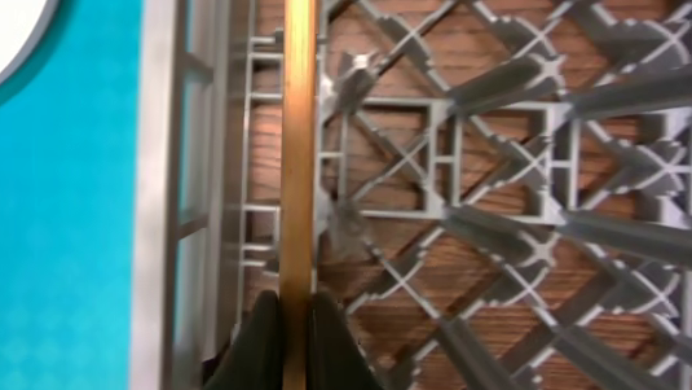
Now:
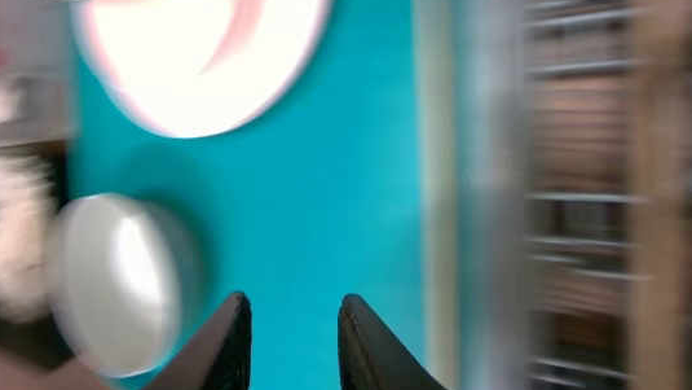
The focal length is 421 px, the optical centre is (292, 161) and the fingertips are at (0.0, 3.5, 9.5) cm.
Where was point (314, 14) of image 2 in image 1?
[44, 5]
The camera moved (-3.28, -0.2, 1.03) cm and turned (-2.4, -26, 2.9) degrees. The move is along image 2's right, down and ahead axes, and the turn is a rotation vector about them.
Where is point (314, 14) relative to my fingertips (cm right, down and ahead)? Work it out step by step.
Same point in image 1: (44, 5)
Lens distortion: small
Corrected for the turn = (44, 5) rotated by (2.4, 26, -2.9) degrees = (250, 15)
Parallax in x = 250 − 314 = -64 px
Pixels from centre = 250 − 292 = -42 px
Depth = (focal length × move right − pixels from centre × move ahead) / parallax = (421 × (-3.28) − (-42) × 1.03) / (-64) = (-1380.88 − (-43.26)) / (-64) = -1337.62 / (-64) = 20.9 cm
Right of the camera = (x − centre x) × depth / focal length = (314 − 292) × 20.9 / 421 = 1.1 cm
Down from the camera = (y − centre y) × depth / focal length = (14 − 161) × 20.9 / 421 = -7.3 cm
From the fingertips = (right, down, depth) − fingertips = (1.1, -7.3, 20.9) − (0.0, 3.5, 9.5) = (1.1, -10.8, 11.4) cm
Between the fingers? no
